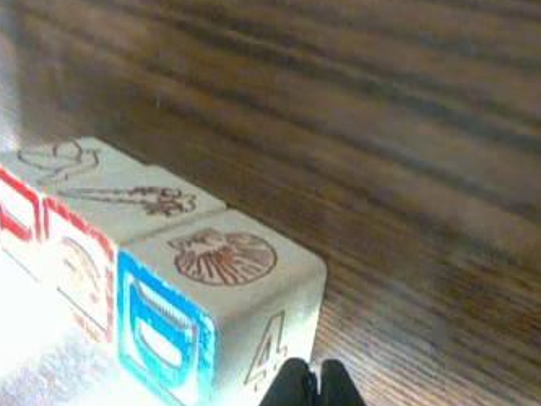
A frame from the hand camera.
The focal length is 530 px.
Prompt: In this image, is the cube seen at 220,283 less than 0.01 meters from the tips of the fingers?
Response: no

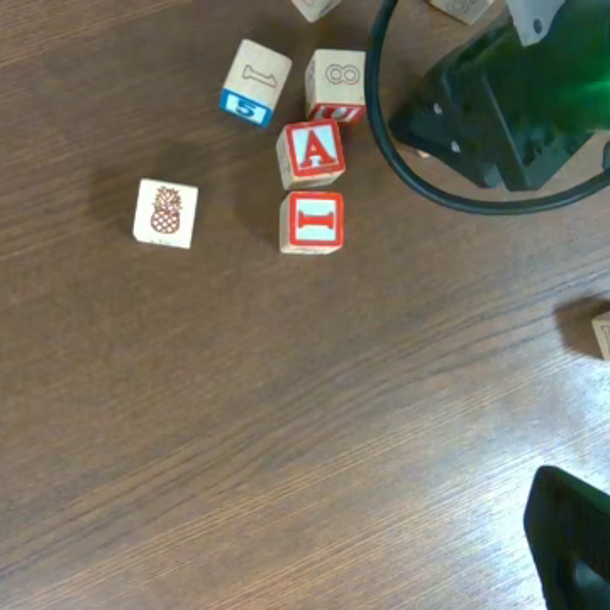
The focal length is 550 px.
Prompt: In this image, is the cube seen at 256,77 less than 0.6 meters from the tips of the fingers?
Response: yes

